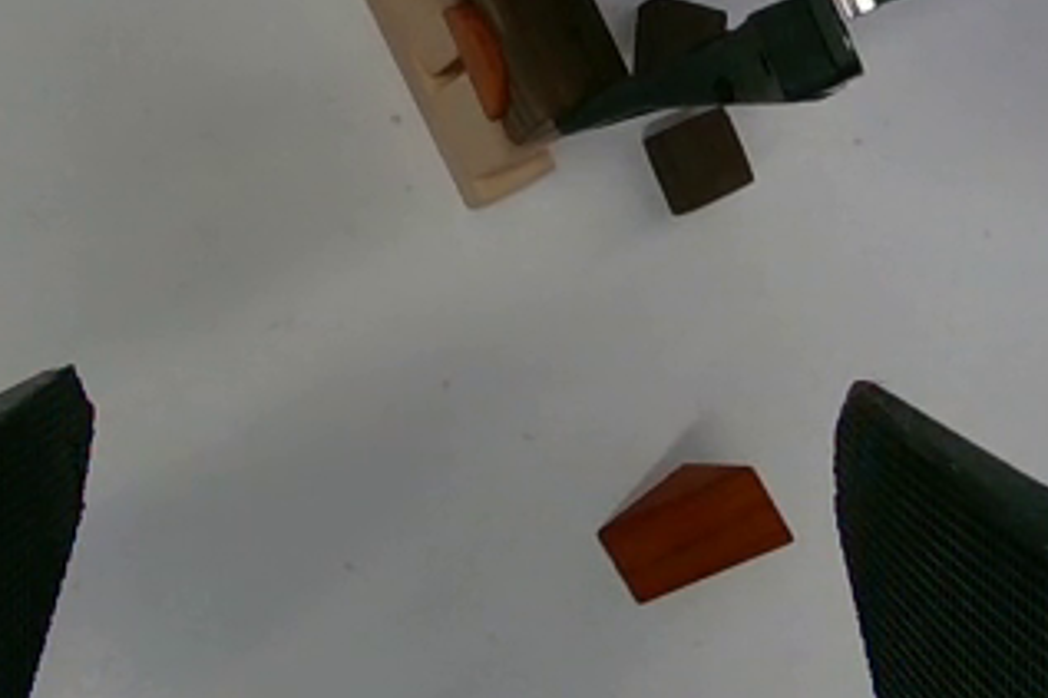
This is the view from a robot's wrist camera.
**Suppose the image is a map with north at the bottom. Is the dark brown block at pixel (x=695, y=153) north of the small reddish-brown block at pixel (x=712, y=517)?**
no

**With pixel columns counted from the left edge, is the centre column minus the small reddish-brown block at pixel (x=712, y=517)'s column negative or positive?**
negative

